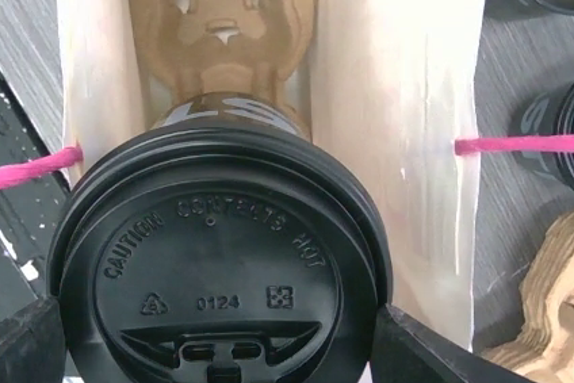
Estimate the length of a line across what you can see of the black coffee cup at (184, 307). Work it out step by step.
True size ≈ 8.3 cm
Opposite edges: (84, 378), (360, 185)
Size in the image = √((360 − 84)² + (378 − 185)²) = 337 px
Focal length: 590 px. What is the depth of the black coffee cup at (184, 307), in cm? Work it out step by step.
Depth = focal length × true size ÷ size in the image = 590 × 8.3 ÷ 337 = 14.5 cm
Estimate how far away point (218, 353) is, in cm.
14.3
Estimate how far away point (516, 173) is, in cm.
44.1
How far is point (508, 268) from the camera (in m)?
0.454
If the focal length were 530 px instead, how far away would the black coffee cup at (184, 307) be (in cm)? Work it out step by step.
Depth = focal length × true size ÷ size in the image = 530 × 8.3 ÷ 337 = 13.1 cm
